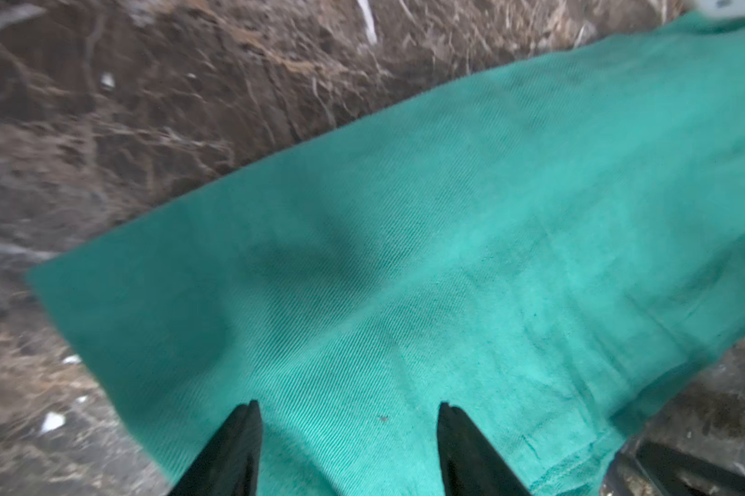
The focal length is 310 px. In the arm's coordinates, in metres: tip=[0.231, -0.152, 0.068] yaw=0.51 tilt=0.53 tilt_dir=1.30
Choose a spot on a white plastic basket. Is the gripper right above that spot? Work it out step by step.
White plastic basket: pixel (715, 1)
Going straight down, the gripper lands at: (321, 363)
Offset right in the picture: about 0.272 m
Offset up in the picture: about 0.191 m
Picture right, in the arm's axes = (cos(yaw), sin(yaw)) = (cos(0.51), sin(0.51)) = (0.873, 0.488)
Picture up, in the arm's axes = (-sin(yaw), cos(yaw)) = (-0.488, 0.873)
Move = offset right * picture right + offset up * picture up = 0.272 * (0.873, 0.488) + 0.191 * (-0.488, 0.873) = (0.144, 0.299) m
Target = tip + move = (0.231, -0.152) + (0.144, 0.299) = (0.375, 0.147) m
Length of the move = sqrt(0.144^2 + 0.299^2) = 0.332 m
Lined up (within 0.02 m)? 0.332 >= 0.02, so no
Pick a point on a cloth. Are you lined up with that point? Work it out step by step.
Cloth: pixel (517, 249)
Going straight down, the gripper lands at: (321, 363)
Offset right in the picture: about 0.095 m
Offset up in the picture: about 0.043 m
Picture right, in the arm's axes = (cos(yaw), sin(yaw)) = (cos(0.51), sin(0.51)) = (0.873, 0.488)
Picture up, in the arm's axes = (-sin(yaw), cos(yaw)) = (-0.488, 0.873)
Move = offset right * picture right + offset up * picture up = 0.095 * (0.873, 0.488) + 0.043 * (-0.488, 0.873) = (0.062, 0.084) m
Target = tip + move = (0.231, -0.152) + (0.062, 0.084) = (0.293, -0.068) m
Length of the move = sqrt(0.062^2 + 0.084^2) = 0.104 m
Lined up (within 0.02 m)? 0.104 >= 0.02, so no
